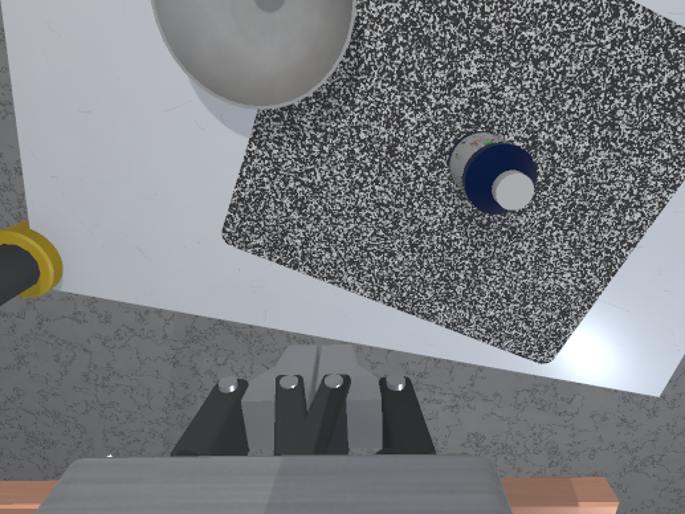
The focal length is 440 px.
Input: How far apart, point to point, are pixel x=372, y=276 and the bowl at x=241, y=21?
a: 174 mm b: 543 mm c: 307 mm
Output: c
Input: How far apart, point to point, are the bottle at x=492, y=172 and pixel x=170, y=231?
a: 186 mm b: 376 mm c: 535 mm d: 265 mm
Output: b
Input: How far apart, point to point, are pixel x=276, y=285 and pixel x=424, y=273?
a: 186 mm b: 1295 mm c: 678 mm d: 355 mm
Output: a
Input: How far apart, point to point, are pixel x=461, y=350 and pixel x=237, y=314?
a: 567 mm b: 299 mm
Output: b
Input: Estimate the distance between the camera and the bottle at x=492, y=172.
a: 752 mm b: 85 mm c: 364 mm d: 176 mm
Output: c
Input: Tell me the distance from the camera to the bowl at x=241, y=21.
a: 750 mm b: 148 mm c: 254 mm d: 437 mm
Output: d
